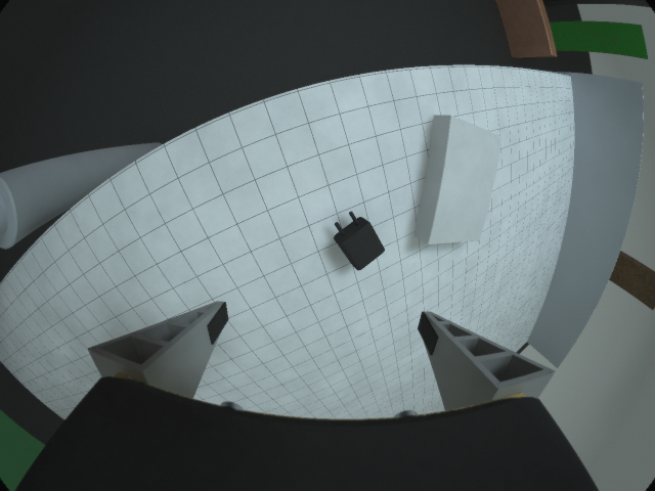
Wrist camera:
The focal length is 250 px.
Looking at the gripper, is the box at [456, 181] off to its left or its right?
right
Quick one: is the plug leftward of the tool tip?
Nope.
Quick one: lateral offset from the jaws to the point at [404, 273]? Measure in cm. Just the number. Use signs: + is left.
-10.8
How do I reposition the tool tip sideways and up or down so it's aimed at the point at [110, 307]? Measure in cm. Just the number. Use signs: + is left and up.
[26.0, -7.2]
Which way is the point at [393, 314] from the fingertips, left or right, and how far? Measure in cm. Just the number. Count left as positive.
-10.2
